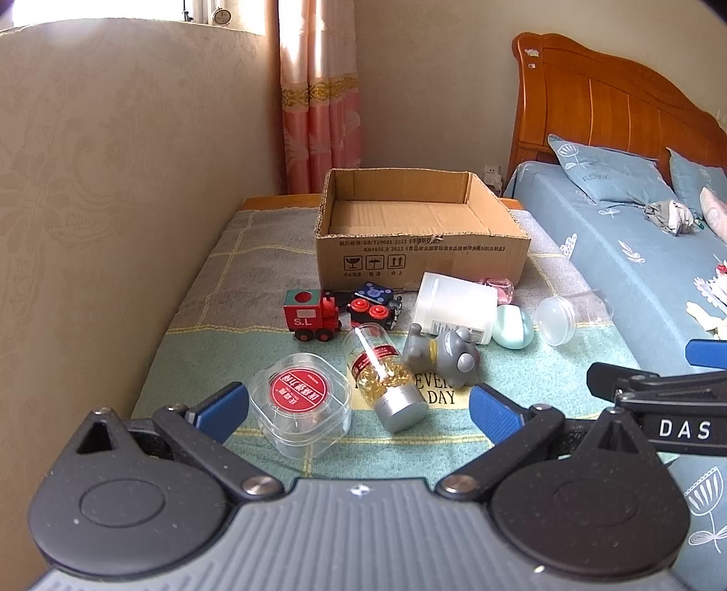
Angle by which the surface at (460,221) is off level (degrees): 2°
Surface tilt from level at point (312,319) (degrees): 87°
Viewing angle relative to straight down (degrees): 49°
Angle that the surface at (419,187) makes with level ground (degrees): 86°
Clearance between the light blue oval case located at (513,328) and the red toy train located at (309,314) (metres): 0.159 m
